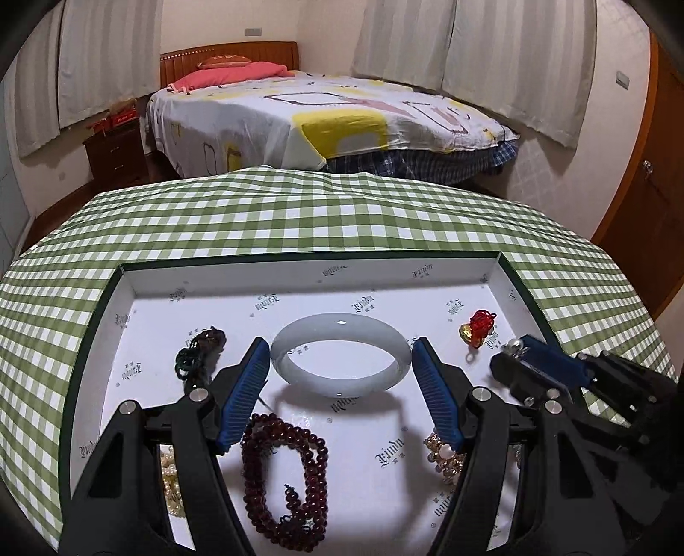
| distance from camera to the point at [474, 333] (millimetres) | 173 |
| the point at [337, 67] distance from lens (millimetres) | 1767 |
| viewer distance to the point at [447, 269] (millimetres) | 209 |
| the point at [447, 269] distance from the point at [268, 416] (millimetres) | 175 |
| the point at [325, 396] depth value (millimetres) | 144 |
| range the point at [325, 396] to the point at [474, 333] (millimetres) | 115 |
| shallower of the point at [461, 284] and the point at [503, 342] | point at [503, 342] |
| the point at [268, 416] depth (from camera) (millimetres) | 127 |
